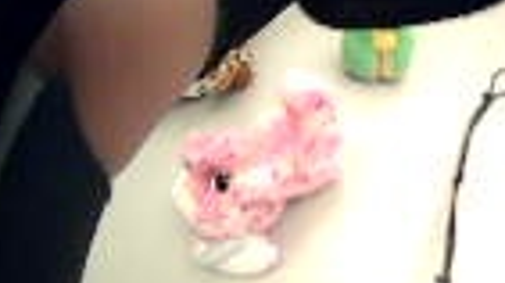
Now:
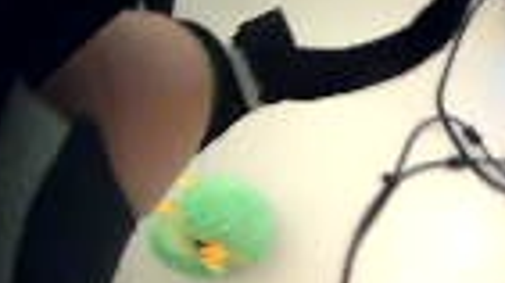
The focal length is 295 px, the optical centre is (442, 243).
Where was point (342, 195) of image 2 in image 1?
[454, 80]
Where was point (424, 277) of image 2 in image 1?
[501, 137]
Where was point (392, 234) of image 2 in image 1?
[482, 108]
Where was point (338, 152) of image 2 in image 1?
[454, 63]
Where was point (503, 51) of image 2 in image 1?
out of view
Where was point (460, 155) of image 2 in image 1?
out of view
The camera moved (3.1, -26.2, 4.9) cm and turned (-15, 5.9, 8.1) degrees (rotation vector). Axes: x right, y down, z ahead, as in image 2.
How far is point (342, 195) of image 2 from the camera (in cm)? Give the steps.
In image 1: (454, 80)
Lens distortion: too large to triangulate
Depth by eye ≈ 23.8 cm
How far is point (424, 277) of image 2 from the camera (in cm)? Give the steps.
In image 1: (501, 137)
Lens distortion: too large to triangulate
Depth by eye ≈ 26.4 cm
